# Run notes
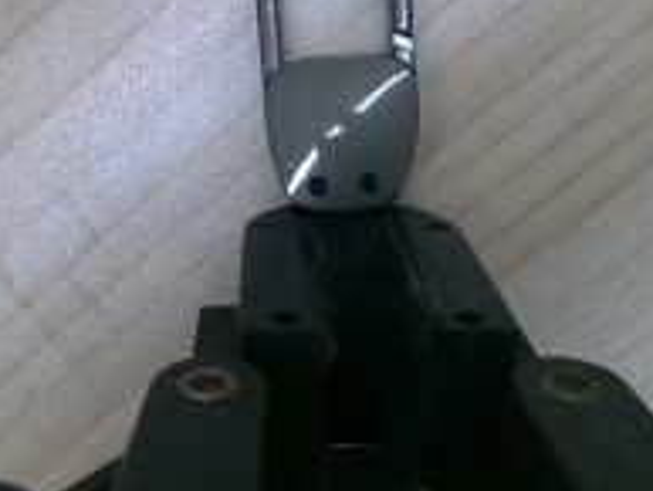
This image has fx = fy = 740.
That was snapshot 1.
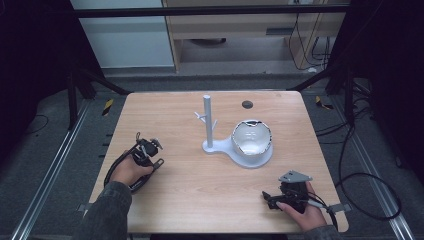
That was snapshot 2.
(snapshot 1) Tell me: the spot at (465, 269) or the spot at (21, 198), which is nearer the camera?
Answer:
spot at (465, 269)
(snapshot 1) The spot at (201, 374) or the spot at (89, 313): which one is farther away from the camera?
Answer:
spot at (89, 313)
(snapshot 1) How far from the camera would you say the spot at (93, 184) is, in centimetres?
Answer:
10.9
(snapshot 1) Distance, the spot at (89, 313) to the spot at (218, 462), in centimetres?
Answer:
5.9
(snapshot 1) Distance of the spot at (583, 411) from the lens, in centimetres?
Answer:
7.1
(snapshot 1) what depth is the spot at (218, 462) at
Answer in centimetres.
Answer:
6.2
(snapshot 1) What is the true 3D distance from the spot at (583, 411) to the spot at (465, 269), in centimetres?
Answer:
1.9
